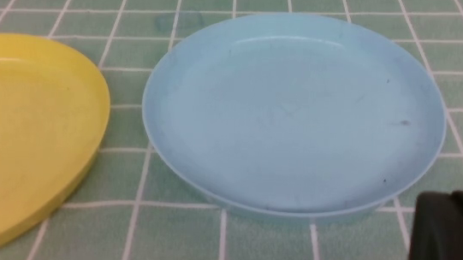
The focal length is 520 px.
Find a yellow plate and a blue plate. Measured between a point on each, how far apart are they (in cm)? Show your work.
Yellow plate: at (28, 124), depth ~ 33.2 cm
Blue plate: at (293, 113), depth ~ 34.3 cm
Gap in the image plane ~ 17.0 cm
Depth gap = 34.3 - 33.2 = 1.1 cm
Total distance = sqrt(gap in the image plane**2 + depth gap**2) = sqrt(17.0**2 + 1.1**2) = 17.0 cm
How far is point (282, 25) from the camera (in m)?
0.403
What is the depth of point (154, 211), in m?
0.287
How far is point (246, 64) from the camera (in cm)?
37.8
